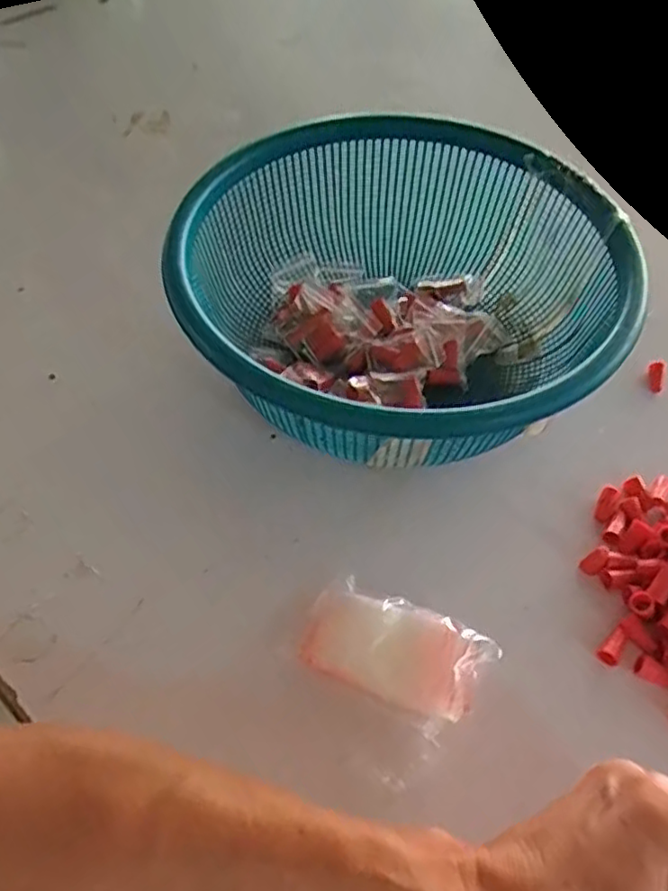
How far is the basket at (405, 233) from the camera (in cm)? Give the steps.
Endpoints: (162, 283), (648, 283)
Physical span: about 33.5 cm
Span in pixels = 648 - 162 = 486 px
Focal length: about 650 px
Distance from the camera = focal length * physical span / span in pixels = 650 * 33.5 / 486 = 44.8 cm
